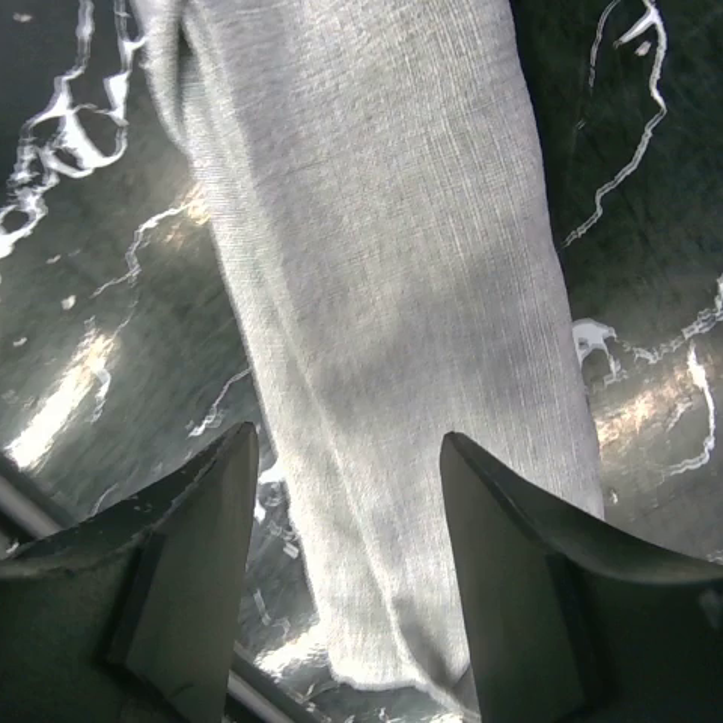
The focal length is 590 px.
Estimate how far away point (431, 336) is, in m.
0.156
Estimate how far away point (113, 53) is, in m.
0.166
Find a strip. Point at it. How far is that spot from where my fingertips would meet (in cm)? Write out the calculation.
Where the fingertips would meet: at (342, 445), depth: about 14.9 cm
Strip: at (383, 285), depth: about 15.3 cm
Ahead = object depth - fingertip depth = 15.3 - 14.9 = 0.4 cm
Right of the fingertips: about 1.1 cm
Down from the fingertips: about -4.1 cm
Straight-line distance = sqrt(ahead^2 + right^2 + down^2) = sqrt(0.4^2 + 1.1^2 + (-4.1)^2) = 4.3 cm
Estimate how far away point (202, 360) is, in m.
0.201
